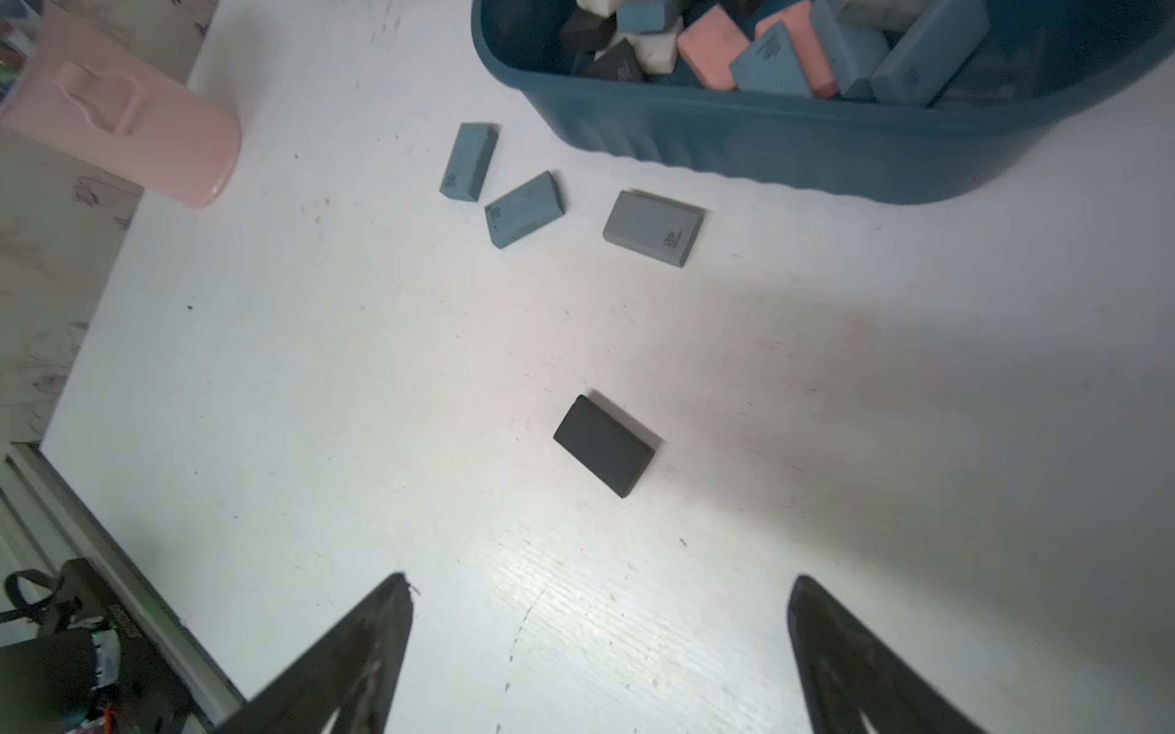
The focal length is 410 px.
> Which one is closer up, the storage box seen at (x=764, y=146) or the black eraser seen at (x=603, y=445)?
the storage box
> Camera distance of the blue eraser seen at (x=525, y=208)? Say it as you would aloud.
twenty-three centimetres
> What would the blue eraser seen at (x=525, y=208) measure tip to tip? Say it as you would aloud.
five centimetres
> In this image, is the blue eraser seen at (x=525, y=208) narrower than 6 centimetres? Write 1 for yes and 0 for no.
1
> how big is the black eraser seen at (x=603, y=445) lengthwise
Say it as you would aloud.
four centimetres
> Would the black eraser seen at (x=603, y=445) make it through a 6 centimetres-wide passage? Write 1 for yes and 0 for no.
1
